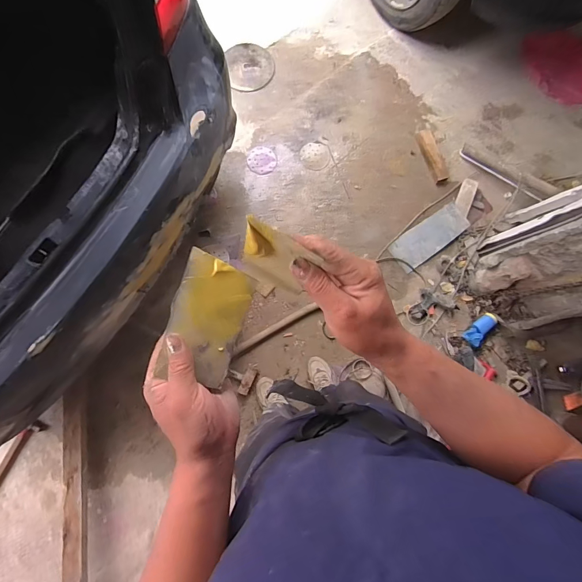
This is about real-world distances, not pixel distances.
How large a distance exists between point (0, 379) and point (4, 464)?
0.900 metres

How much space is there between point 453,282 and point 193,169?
4.036 ft

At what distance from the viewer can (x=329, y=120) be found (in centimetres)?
167.7

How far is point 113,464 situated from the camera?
1.398m

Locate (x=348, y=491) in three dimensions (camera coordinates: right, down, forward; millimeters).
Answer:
(51, 177, 298)

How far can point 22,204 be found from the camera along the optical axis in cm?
92.2

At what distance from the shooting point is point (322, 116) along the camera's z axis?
1.683 metres

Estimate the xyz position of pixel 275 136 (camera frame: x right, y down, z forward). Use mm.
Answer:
(-77, -747, 1637)

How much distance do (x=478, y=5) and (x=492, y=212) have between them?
0.931 m

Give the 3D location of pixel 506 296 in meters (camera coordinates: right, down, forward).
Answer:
(0.962, 0.024, 1.507)

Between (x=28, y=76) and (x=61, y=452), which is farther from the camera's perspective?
(x=61, y=452)

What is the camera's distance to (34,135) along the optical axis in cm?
133.6

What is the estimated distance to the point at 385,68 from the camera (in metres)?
1.758

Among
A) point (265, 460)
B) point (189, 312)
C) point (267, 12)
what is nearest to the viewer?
point (189, 312)

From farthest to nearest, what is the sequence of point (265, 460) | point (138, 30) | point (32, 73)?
1. point (32, 73)
2. point (138, 30)
3. point (265, 460)

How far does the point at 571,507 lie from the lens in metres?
0.325

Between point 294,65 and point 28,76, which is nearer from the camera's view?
point 28,76

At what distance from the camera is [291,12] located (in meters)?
1.910

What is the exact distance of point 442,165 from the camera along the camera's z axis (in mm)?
1642

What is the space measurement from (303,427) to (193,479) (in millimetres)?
135

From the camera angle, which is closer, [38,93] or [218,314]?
[218,314]

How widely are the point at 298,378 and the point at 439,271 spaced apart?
82.5cm

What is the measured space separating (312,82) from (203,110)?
1.005m
